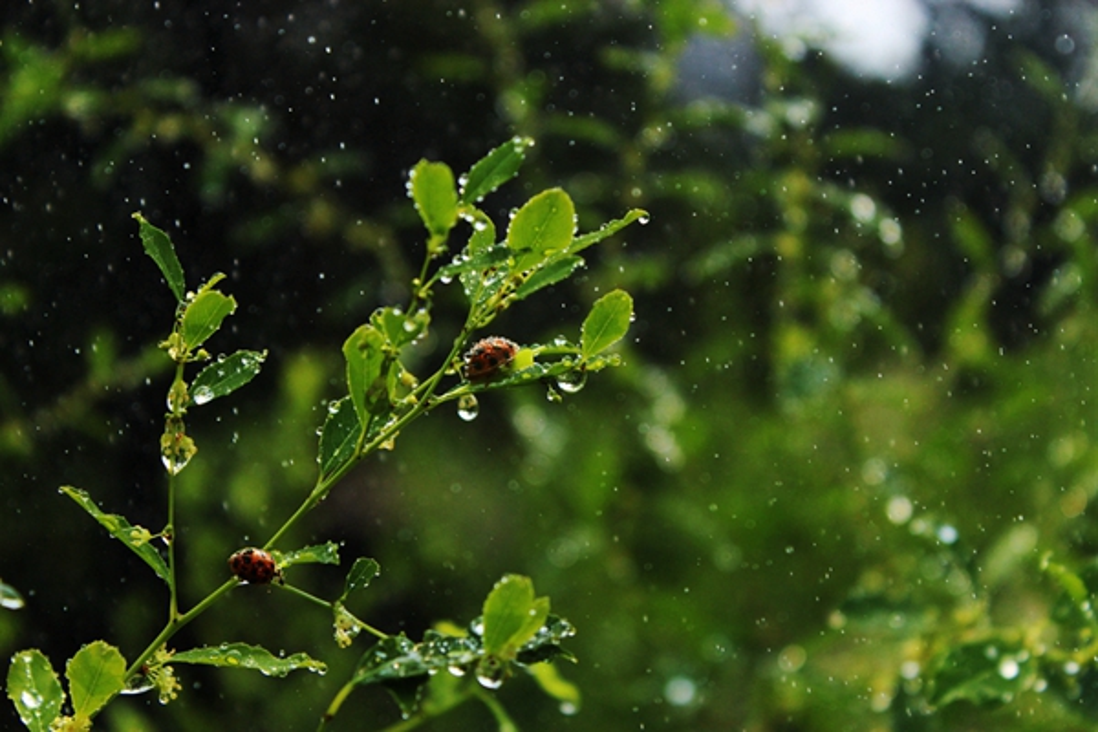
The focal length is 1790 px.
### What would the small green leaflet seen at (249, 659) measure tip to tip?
About 21 millimetres.

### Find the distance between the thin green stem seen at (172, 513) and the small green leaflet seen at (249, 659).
About 28 millimetres.

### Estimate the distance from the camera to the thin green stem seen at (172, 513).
About 255 millimetres.

